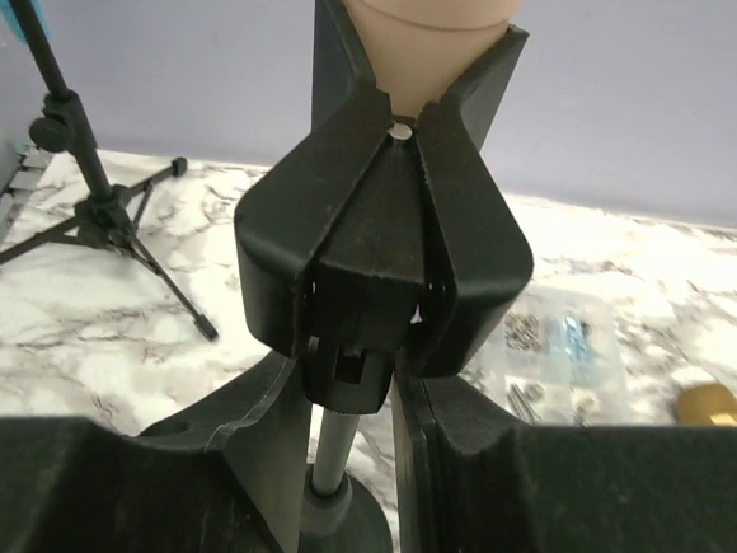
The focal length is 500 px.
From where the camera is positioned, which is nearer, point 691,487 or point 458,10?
point 691,487

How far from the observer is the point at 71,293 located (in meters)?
0.400

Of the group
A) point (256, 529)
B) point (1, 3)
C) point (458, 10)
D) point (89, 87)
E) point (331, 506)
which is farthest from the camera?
point (89, 87)

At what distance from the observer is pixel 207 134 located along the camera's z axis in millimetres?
489

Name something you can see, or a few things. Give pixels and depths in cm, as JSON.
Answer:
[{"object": "clip", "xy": [381, 254], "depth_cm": 7.0}]

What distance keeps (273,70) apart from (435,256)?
0.412 m

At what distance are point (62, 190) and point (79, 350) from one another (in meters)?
0.169

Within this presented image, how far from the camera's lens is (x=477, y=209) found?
0.245 feet

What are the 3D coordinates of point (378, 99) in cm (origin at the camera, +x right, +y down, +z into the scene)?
(0.2, -3.3, 9.2)

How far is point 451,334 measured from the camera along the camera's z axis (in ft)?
0.235

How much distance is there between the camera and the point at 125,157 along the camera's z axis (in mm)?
491

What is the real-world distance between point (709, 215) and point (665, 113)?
0.583 ft

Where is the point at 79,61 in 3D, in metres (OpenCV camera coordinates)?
(-0.249, -0.185, 0.429)

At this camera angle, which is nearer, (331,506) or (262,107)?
(331,506)

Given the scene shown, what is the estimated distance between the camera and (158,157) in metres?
0.498

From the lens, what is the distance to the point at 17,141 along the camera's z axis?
493mm

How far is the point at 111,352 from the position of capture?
376mm

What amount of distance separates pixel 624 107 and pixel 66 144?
450 mm
